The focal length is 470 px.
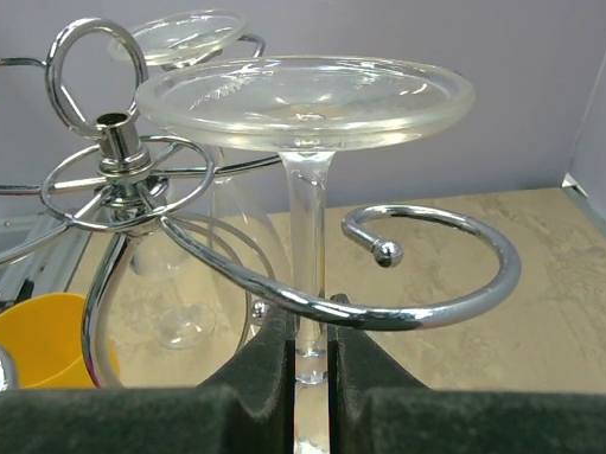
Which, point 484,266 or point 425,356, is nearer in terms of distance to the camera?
point 425,356

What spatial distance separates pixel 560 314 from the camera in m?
0.498

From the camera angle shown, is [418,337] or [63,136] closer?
[418,337]

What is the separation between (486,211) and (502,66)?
0.197 metres

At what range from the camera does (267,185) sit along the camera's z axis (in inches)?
27.53

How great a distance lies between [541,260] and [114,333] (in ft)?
1.708

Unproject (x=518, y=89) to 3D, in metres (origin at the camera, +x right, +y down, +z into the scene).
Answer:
(0.302, -0.192, 0.649)

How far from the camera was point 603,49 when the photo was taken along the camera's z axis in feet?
2.047

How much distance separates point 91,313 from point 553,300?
50.4cm

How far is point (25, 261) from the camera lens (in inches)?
25.22

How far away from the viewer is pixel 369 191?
0.726 metres

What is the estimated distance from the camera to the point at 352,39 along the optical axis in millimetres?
594

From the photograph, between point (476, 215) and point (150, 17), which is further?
point (476, 215)

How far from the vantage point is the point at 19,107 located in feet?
2.043

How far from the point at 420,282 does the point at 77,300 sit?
37.4cm

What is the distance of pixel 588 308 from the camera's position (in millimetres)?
501

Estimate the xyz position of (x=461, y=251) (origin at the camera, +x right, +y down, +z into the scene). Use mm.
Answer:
(205, 32, 593)

